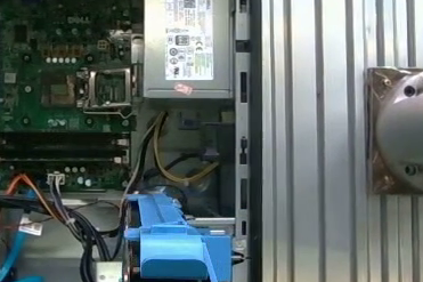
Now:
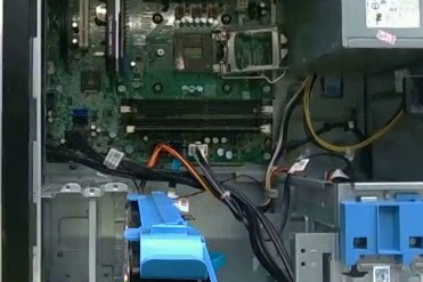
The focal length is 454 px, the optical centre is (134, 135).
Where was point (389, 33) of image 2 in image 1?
[185, 85]
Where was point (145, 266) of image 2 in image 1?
on the gripper
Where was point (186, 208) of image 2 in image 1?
[39, 232]
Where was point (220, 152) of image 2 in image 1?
[80, 180]
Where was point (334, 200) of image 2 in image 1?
hidden
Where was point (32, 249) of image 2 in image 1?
out of view
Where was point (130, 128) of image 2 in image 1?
out of view
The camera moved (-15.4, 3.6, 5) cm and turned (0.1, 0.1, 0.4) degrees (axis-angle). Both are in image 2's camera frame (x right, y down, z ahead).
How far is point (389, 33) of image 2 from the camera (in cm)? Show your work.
In image 1: (185, 85)
Lens distortion: small
Corrected for the turn = (185, 85) rotated by (-0.1, -0.1, -0.4) degrees = (184, 85)
Parallax in x = 184 − 389 = -205 px
Pixels from centre = 184 − 134 = 50 px
Depth = (focal length × move right − pixels from centre × move ahead) / parallax = (454 × (-15.4) − 50 × 5) / (-205) = (-6991.6 − 250) / (-205) = -7241.6 / (-205) = 35.3 cm
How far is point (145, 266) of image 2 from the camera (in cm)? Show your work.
In image 1: it moves with the camera, so can't triangulate
Estimated depth ≈ 11.9 cm
